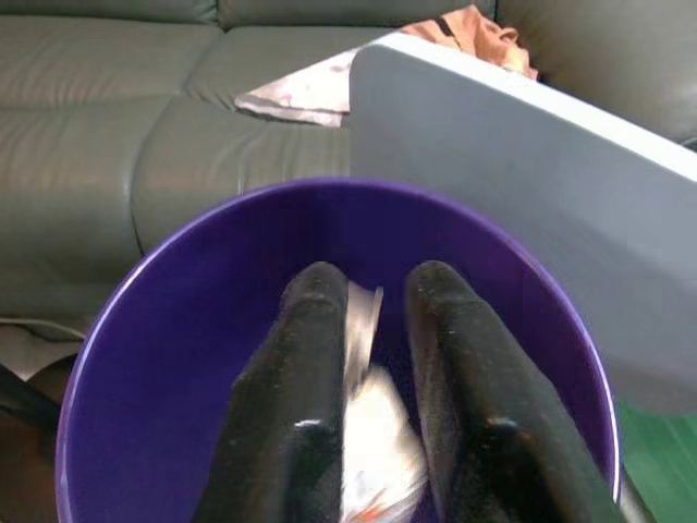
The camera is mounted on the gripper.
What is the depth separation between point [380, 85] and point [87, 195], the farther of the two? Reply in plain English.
by 0.197 m
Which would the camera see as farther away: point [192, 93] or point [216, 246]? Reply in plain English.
It would be point [192, 93].
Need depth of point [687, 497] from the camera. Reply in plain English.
0.588 m from the camera.
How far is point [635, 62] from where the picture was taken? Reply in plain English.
Its depth is about 0.538 m.
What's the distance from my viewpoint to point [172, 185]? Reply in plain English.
The depth is 0.558 m.
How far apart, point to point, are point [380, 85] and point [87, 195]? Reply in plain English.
Looks like 0.415 m.
